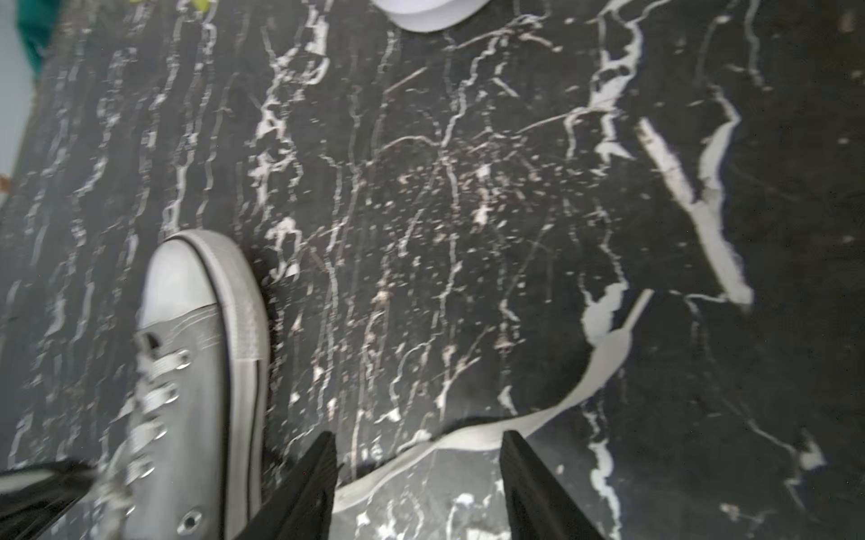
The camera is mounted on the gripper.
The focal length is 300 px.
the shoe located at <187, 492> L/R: Left.
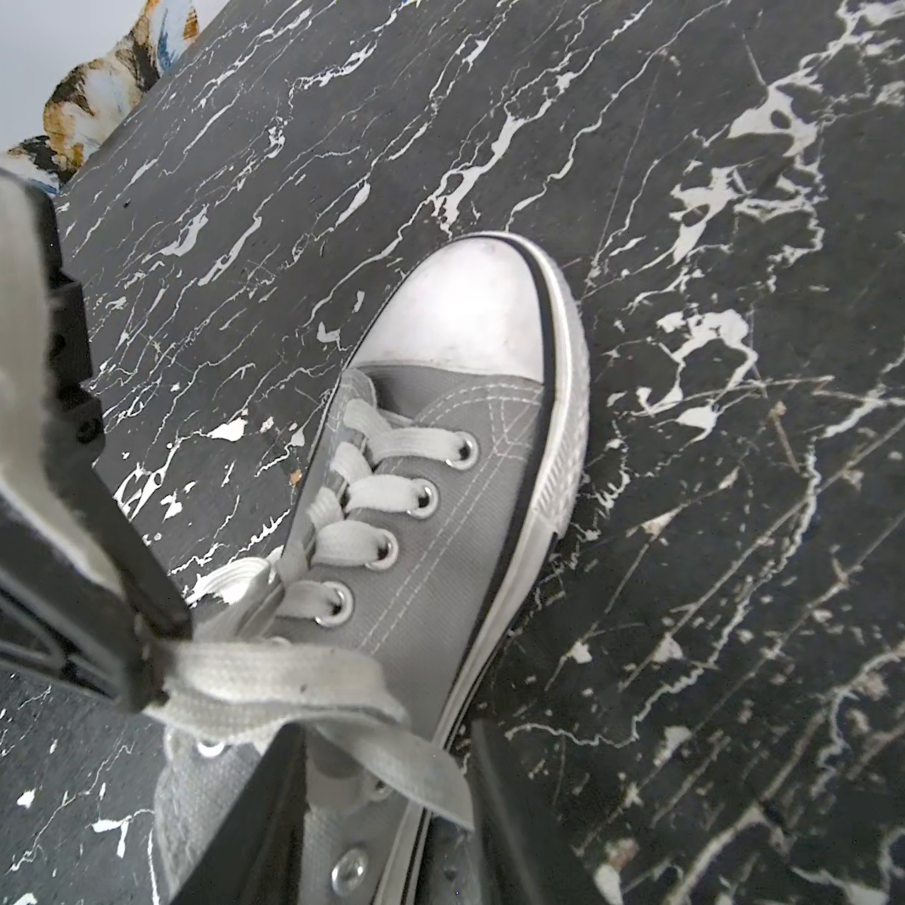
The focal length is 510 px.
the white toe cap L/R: Right.
